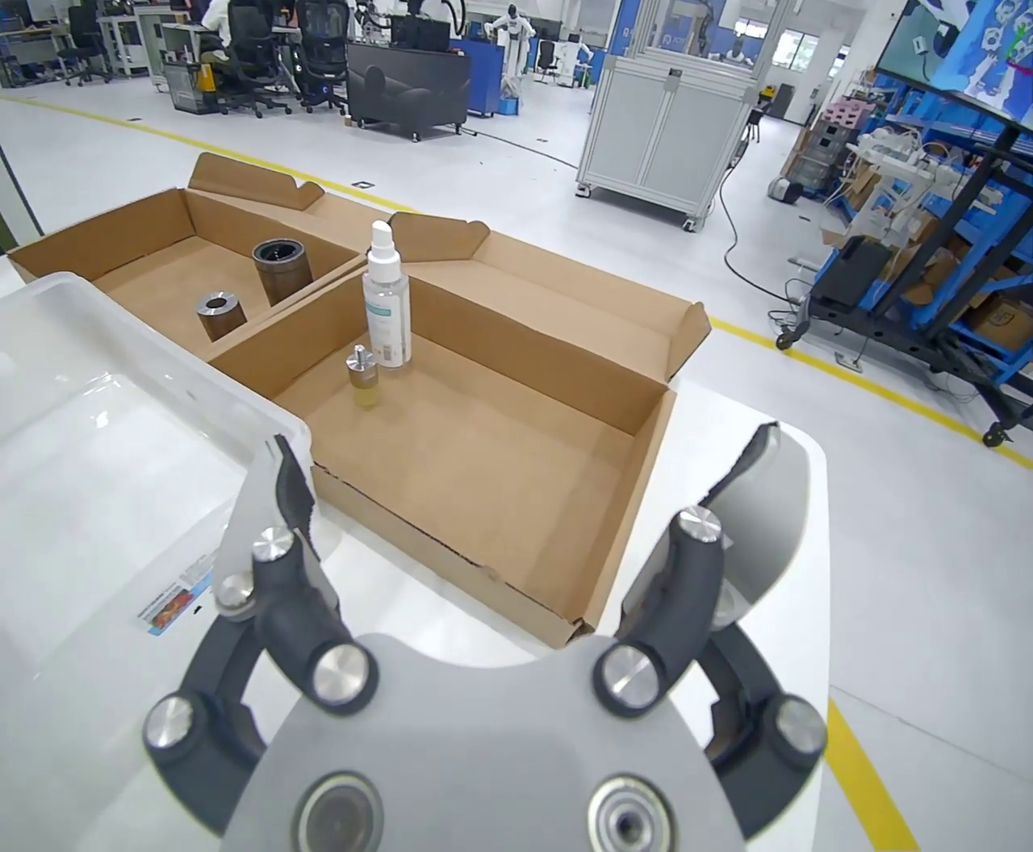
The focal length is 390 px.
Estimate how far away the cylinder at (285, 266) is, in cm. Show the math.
Actual size: about 5.0 cm
Edge pixels: (260, 277), (307, 258)
Apparent size = sqrt((307 - 260)^2 + (277 - 258)^2) = 51 px
Depth = focal length * actual size / apparent size = 390 * 5.0 / 51 = 38.2 cm
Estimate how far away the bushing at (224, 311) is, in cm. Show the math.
Actual size: about 3.8 cm
Edge pixels: (201, 324), (239, 304)
Apparent size = sqrt((239 - 201)^2 + (324 - 304)^2) = 43 px
Depth = focal length * actual size / apparent size = 390 * 3.8 / 43 = 34.5 cm
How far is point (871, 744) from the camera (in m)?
0.707
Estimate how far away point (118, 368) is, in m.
0.348
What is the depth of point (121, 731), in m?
0.190
